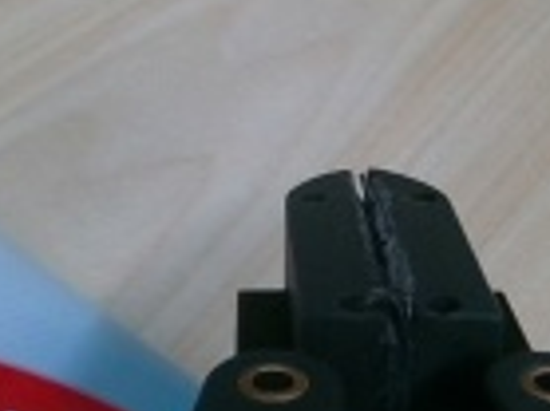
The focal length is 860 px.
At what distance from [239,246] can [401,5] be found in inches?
2.73

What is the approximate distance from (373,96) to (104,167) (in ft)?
0.181

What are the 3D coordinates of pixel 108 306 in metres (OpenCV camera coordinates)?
(-0.027, 0.017, 0.143)

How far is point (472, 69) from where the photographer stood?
180mm

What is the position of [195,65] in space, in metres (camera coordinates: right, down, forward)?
(-0.015, -0.028, 0.169)

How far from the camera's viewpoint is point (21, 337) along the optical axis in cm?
12.2

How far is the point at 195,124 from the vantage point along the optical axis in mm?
162

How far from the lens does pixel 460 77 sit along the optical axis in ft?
0.585

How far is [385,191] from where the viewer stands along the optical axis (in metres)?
0.103

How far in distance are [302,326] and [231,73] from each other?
9.7 centimetres

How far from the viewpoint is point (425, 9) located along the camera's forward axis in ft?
0.608

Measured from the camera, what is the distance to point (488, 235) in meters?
0.161

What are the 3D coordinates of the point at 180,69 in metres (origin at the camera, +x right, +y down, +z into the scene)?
(-0.018, -0.027, 0.167)

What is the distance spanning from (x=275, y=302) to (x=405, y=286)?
1.5cm

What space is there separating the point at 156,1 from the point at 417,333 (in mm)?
115

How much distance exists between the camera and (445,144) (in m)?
0.170

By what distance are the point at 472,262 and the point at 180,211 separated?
2.96 inches

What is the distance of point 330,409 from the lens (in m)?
0.069
